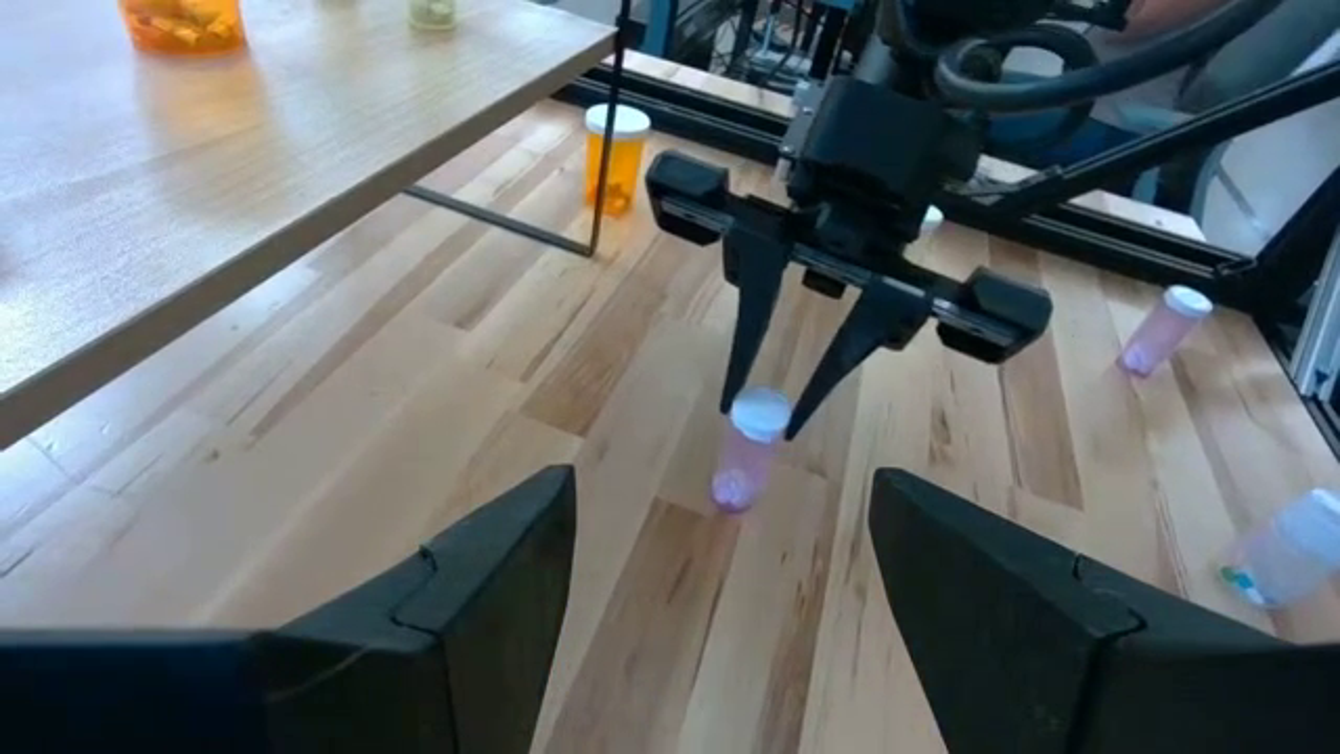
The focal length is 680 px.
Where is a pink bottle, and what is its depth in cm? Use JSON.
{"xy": [1184, 306], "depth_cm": 42.8}
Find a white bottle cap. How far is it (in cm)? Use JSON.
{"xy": [761, 409], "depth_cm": 29.2}
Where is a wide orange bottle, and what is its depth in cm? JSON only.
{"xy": [174, 34], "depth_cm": 25.4}
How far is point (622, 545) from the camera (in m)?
0.302
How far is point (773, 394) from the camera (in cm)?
29.9
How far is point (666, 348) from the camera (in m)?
0.402
